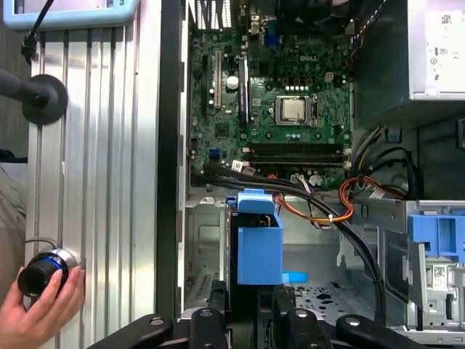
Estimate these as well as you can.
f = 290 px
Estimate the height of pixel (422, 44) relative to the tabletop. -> It's 15.6 centimetres up.
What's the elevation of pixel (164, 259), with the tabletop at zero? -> It's 17.3 centimetres up.
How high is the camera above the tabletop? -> The camera is at 45.3 centimetres.
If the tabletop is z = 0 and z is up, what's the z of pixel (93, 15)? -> Its height is 3.6 centimetres.
